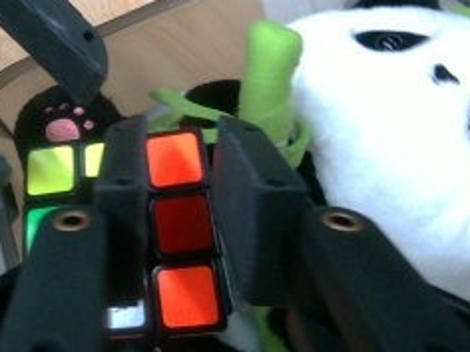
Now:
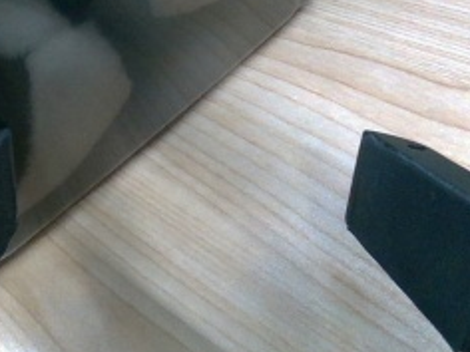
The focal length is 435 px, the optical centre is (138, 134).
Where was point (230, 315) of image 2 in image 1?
out of view
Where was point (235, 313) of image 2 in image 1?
out of view
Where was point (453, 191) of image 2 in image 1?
on the gripper
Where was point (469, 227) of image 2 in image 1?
on the gripper
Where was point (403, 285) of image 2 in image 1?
on the gripper
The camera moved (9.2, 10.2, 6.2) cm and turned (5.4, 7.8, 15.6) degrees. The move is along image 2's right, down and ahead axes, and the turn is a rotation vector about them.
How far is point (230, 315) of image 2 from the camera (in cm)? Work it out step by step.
Match in image 1: out of view, so can't triangulate
Estimated depth ≈ 11.4 cm
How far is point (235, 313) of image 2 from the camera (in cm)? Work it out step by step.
Match in image 1: out of view, so can't triangulate
Estimated depth ≈ 11.4 cm
